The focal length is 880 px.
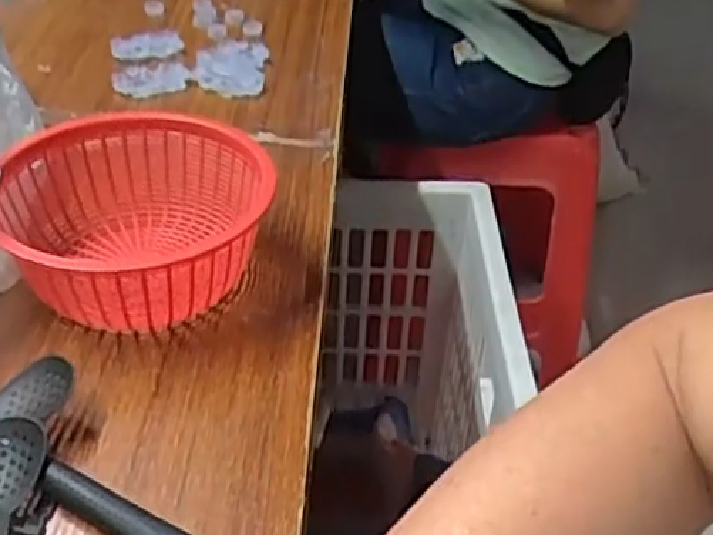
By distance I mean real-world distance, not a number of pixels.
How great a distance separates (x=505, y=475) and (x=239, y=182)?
1.093 ft

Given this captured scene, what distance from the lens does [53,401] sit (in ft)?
1.595

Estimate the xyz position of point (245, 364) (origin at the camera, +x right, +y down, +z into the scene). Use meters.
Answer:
(-0.068, 0.060, 0.542)

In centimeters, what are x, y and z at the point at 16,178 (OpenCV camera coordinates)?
(-22.9, -6.0, 59.2)

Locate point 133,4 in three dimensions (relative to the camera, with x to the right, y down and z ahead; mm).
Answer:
(-247, -290, 973)

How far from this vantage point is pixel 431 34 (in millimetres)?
1146

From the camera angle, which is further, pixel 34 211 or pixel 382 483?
pixel 382 483

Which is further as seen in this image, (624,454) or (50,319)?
(50,319)

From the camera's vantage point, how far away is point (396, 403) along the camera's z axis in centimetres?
128.3

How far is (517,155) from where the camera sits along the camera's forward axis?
121.8 centimetres

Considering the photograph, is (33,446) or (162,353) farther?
(162,353)

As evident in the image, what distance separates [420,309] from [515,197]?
0.237 metres

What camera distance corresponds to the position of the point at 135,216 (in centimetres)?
64.6

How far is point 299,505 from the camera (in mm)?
468

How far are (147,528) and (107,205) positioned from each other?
0.935 ft

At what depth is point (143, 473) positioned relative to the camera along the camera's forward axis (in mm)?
476

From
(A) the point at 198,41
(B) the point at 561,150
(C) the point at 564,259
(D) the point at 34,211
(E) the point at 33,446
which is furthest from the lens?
(C) the point at 564,259

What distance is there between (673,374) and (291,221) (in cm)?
36.3

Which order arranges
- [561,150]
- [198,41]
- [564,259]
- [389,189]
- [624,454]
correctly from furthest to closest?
[564,259] > [561,150] > [389,189] > [198,41] > [624,454]

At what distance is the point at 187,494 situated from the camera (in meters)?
0.467

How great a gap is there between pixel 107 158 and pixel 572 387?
39.8cm

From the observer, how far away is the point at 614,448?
34.5cm

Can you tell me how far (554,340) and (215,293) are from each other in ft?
3.451
